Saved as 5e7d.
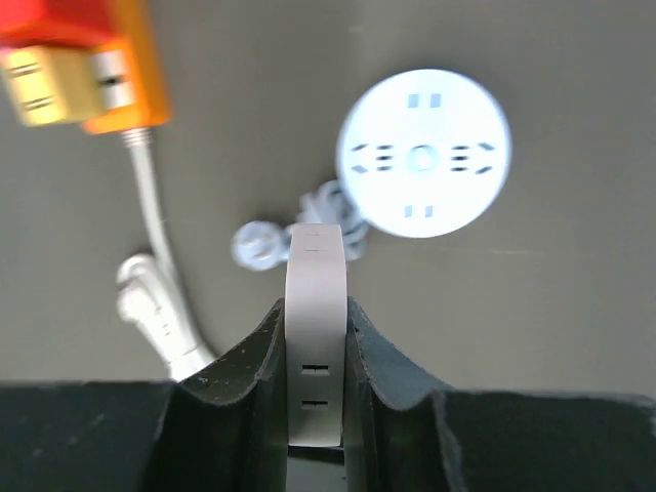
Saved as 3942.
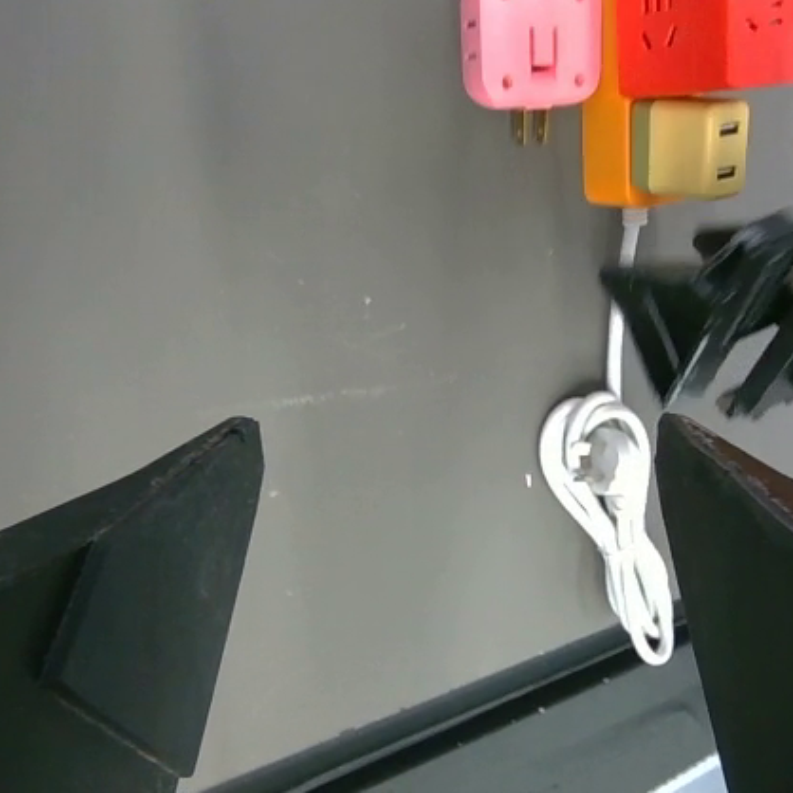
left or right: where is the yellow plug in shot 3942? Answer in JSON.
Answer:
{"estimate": "right"}
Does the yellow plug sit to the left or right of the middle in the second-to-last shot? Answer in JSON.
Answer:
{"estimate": "left"}
